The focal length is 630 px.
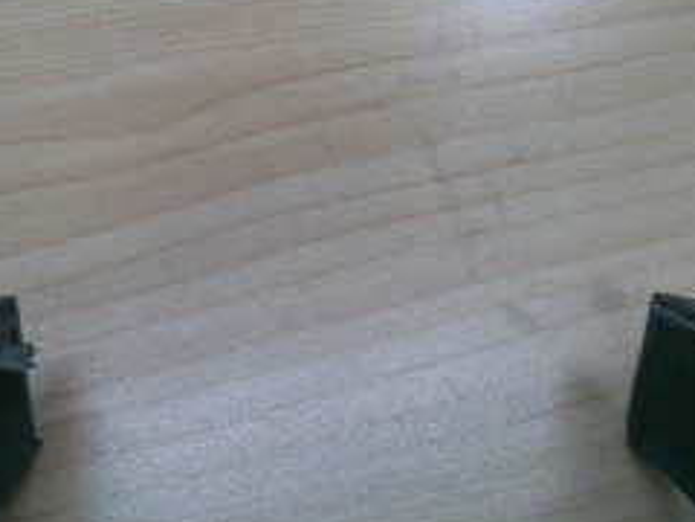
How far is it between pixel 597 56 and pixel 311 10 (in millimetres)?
62

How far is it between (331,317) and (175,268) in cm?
2.9

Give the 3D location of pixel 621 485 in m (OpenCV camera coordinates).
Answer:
(0.042, 0.035, 0.102)

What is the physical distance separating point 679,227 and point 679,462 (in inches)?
2.16

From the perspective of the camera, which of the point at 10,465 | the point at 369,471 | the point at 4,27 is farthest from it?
the point at 4,27

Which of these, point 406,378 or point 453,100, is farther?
point 453,100

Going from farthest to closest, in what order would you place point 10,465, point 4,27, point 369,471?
point 4,27 → point 369,471 → point 10,465

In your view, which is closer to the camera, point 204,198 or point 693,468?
point 693,468

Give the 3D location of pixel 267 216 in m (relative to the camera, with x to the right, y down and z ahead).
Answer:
(-0.015, -0.008, 0.116)

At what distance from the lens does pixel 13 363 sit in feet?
0.241

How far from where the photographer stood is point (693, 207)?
0.127 metres

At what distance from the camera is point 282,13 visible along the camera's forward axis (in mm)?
140

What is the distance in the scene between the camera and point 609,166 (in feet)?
0.426

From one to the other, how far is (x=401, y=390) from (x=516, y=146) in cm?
5.6

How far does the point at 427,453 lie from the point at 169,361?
44mm

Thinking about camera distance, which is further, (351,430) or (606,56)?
(606,56)

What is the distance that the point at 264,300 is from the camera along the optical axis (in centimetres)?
10.9

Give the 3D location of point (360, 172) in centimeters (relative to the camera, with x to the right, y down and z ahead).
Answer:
(0.2, -1.7, 12.3)

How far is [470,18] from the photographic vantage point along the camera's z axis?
0.145m

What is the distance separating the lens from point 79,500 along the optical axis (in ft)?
0.296

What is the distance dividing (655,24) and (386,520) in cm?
12.2

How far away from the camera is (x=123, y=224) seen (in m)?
0.112

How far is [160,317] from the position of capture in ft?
0.343
